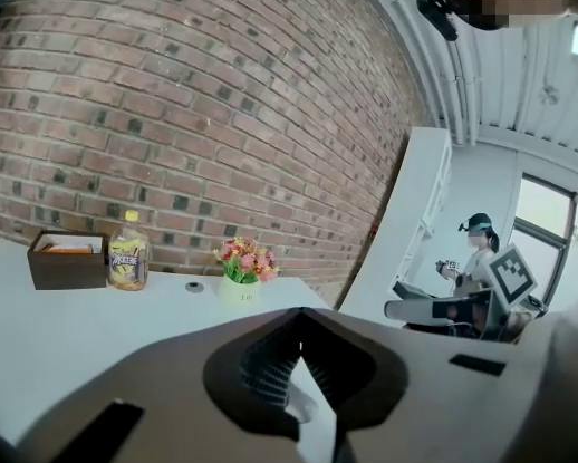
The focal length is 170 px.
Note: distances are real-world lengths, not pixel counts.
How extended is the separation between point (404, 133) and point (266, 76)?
112.3 cm

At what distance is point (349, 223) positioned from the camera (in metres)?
0.975

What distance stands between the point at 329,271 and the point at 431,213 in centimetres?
85.3

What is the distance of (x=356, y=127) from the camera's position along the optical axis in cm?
72.1

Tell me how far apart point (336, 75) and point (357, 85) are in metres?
0.155

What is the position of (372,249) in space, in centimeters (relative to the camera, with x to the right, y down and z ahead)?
(58.3, 12.9, 109.9)

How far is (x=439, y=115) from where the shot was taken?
1292 millimetres

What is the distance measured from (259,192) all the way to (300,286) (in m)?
0.447

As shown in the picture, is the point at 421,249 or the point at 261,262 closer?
the point at 261,262

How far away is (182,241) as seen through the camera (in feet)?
1.661

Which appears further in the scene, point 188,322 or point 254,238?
point 254,238

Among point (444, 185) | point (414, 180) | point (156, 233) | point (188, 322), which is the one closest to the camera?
point (188, 322)

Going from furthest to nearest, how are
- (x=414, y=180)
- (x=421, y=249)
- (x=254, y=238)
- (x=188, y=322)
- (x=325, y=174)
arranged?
(x=421, y=249)
(x=414, y=180)
(x=325, y=174)
(x=254, y=238)
(x=188, y=322)

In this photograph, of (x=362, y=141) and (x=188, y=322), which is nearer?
(x=188, y=322)

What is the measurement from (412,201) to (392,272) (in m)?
0.492

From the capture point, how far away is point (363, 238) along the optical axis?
1135mm

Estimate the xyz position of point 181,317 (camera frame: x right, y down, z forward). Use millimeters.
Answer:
(-268, 213, 359)

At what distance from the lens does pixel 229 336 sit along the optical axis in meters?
0.069

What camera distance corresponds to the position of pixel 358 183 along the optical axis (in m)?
0.886

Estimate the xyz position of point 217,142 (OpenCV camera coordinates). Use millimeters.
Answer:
(-220, -267, 454)

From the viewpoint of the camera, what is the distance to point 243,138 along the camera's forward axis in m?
0.491

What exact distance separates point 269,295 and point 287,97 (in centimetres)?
71.7

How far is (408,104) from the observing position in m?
0.916
